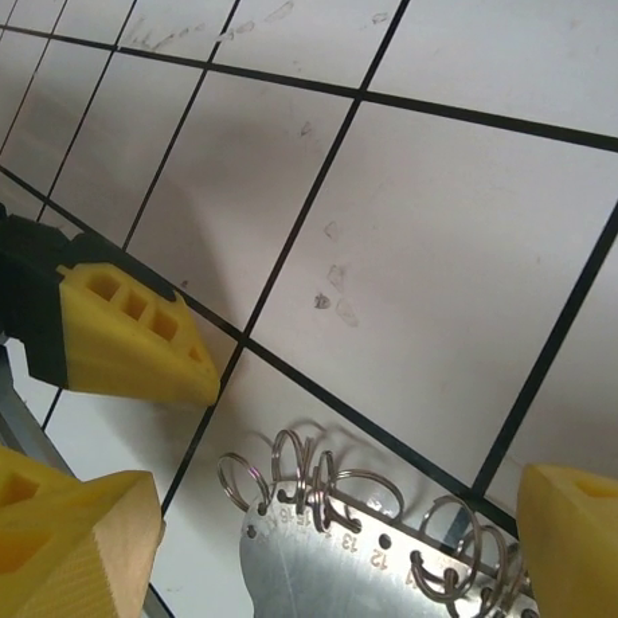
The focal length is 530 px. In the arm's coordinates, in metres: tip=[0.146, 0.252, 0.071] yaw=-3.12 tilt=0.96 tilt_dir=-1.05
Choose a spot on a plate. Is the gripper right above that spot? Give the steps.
Plate: at (339, 570)
Where the gripper would land: (467, 491)
Gap right in the picture ≈ -0.040 m
Gap up in the picture ≈ -0.021 m
Picture right, in the arm's axes = (cos(yaw), sin(yaw)) = (cos(-3.12), sin(-3.12)) = (-1.000, -0.022)
Picture up, in the arm's axes = (-sin(yaw), cos(yaw)) = (0.022, -1.000)
Move = gap right × picture right + gap up × picture up = -0.040 × (-1.000, -0.022) + (-0.021) × (0.022, -1.000) = (0.040, 0.022) m
Target = tip + move = (0.146, 0.252) + (0.040, 0.022) = (0.186, 0.274) m
Distance to move = √(0.040² + 0.022²) = 0.046 m
Lined up (within 0.02 m)? 0.046 ≥ 0.02, so no
